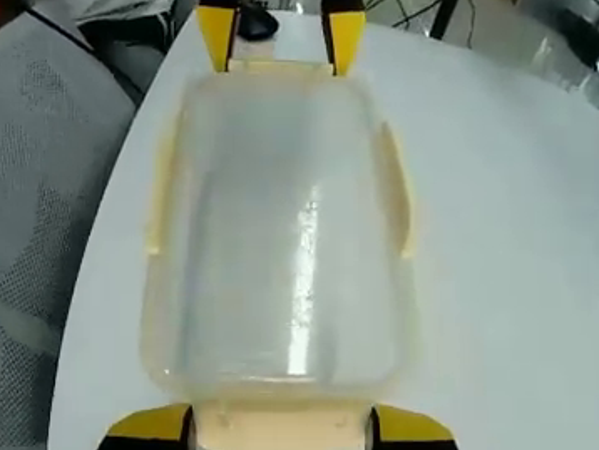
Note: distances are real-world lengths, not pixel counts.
[request] Quick check: how far is point (82, 206) from point (56, 226)? Use a full sentence.
[reply] Between point (82, 206) and point (56, 226), the distance is 3.6 centimeters.
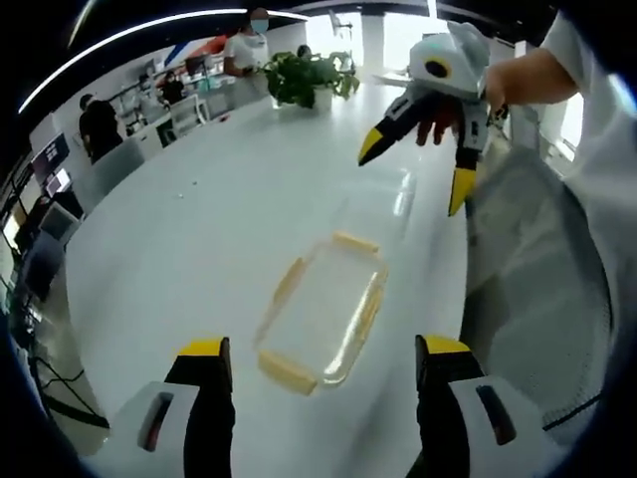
[request] Quick check: how far is point (367, 223) from point (434, 293)? Use a full sentence.
[reply] Between point (367, 223) and point (434, 293), the distance is 14.5 centimeters.
